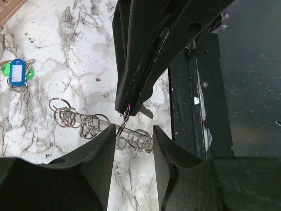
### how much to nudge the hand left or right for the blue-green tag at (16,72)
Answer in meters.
Left by 0.201 meters

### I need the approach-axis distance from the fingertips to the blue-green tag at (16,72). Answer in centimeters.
Roughly 14.5 centimeters

